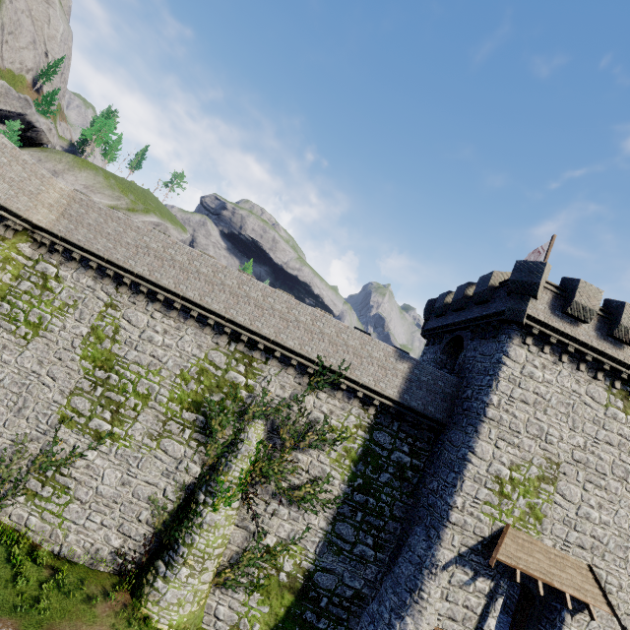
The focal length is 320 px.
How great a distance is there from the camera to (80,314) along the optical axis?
54.9ft

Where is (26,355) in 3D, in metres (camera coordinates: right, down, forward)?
(-14.82, 2.10, 16.16)

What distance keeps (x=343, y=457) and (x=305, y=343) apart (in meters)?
6.44

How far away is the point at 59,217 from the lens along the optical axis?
16906mm

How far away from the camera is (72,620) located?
486 inches

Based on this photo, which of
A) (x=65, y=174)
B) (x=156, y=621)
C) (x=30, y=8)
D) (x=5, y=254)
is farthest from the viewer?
(x=30, y=8)

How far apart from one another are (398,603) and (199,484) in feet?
34.3

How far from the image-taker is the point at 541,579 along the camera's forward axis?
13.3 meters

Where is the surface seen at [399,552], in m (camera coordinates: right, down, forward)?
(4.26, 12.03, 15.95)

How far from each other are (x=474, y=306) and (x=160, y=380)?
1858cm

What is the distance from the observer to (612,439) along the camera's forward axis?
15.4 meters

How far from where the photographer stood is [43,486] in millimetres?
15344

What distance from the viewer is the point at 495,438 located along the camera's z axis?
1485 cm

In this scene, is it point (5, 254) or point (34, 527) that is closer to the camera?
point (34, 527)

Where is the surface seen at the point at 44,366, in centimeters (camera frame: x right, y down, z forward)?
(-1387, 265, 1617)

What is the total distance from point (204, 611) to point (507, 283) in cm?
2253

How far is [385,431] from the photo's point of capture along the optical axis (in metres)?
17.3

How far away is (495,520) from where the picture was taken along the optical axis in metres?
14.3

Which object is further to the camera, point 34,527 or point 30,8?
point 30,8

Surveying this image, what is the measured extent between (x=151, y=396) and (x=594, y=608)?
22991 mm

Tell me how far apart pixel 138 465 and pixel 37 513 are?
4.89 m

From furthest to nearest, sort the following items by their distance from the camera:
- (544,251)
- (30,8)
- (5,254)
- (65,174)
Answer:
(30,8)
(65,174)
(544,251)
(5,254)

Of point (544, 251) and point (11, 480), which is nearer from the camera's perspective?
point (11, 480)
